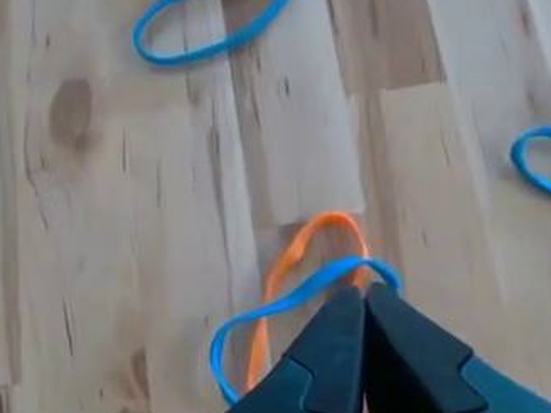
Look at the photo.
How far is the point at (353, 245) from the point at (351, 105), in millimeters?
58 mm
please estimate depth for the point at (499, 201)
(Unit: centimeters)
20.7 cm
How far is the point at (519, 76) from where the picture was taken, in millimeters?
221 mm
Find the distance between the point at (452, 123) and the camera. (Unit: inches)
8.5 in
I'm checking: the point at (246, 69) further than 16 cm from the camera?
yes
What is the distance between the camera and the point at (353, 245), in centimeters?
20.4 cm
